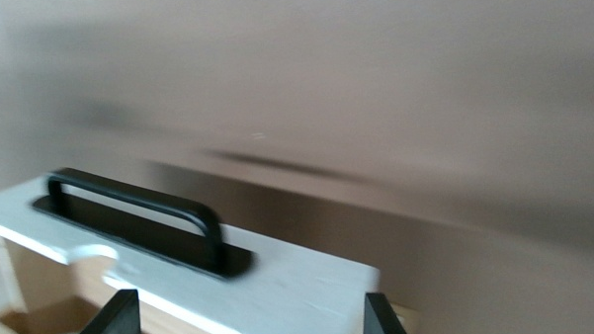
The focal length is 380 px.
Question: How far from the tips of my gripper is the handle?
A. 322 mm
B. 79 mm
C. 647 mm
D. 160 mm
Answer: B.

